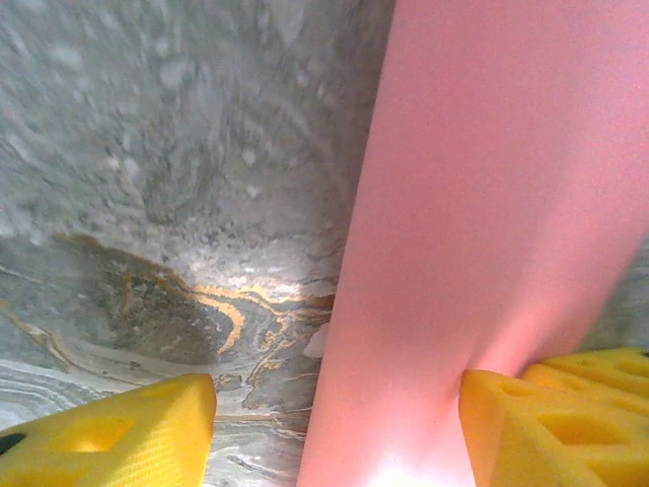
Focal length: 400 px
1. How far off is the paper at column 487, row 223 from the hand's fingertips in cm? Answer in a sentence.
The straight-line distance between the gripper tips and the paper at column 487, row 223 is 5.2 cm.
